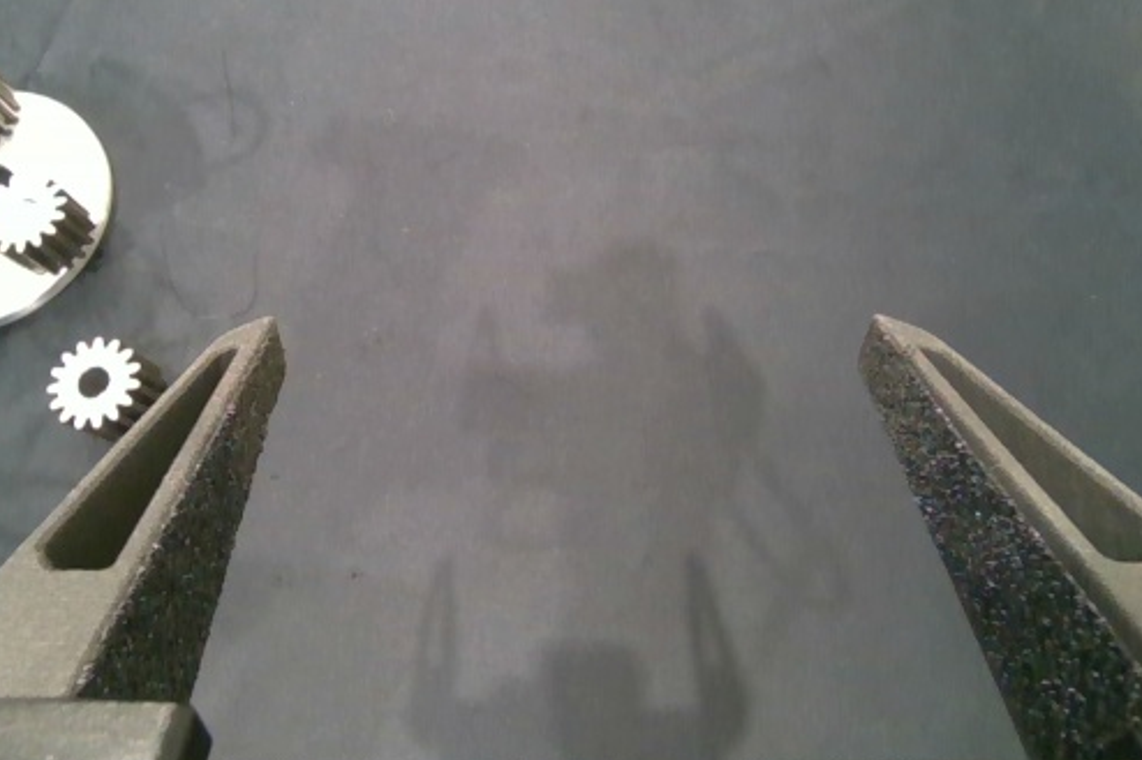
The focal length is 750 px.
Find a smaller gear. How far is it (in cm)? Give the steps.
Position in the image: (105, 386)
Endpoints: (75, 426), (130, 348)
Apparent span = √((130 − 75)² + (426 − 348)²) = 95 px
Physical span ≈ 4.0 cm
Depth = focal length × physical span ÷ apparent span = 750 × 4.0 ÷ 95 = 31.6 cm
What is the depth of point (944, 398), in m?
0.102
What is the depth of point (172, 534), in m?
0.083
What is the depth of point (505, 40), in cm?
40.5
